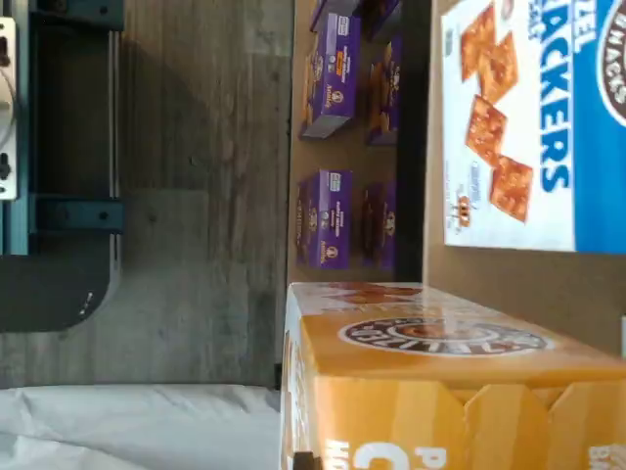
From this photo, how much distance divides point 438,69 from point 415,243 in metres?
0.112

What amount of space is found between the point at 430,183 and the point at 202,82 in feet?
2.550

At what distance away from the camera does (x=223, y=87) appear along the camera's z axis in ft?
3.482

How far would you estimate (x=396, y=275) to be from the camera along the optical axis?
0.423 meters

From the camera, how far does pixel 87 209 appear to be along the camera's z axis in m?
0.676

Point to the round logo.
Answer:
[442, 337]

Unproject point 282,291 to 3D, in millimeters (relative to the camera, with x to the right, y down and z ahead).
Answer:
(-72, 84, 1083)

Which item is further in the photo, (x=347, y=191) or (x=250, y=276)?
(x=250, y=276)

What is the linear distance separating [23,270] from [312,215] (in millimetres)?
380

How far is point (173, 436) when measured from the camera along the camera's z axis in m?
0.991

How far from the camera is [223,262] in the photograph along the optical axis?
106.1 cm

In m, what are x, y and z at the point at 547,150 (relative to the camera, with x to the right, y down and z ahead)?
(0.099, -0.042, 0.260)

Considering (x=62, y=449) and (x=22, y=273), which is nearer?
(x=22, y=273)

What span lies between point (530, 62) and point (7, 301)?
62.9cm

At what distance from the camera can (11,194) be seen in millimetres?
619

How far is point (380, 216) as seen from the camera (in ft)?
3.024

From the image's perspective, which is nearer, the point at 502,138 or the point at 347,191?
the point at 502,138

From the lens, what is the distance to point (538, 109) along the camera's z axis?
10.46 inches
